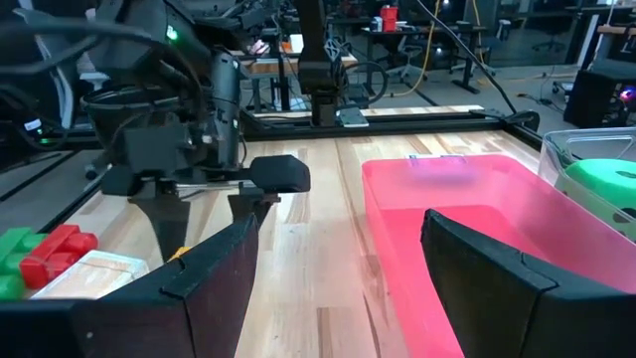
For the fingers to point right at the long green brick, the wrist-cam view says move down.
The arm's lateral step to align the jaws with the pink tray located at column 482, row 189 is twenty centimetres to the right.
Lining my fingers up with the long green brick takes a sideways move of thirty-two centimetres to the left.
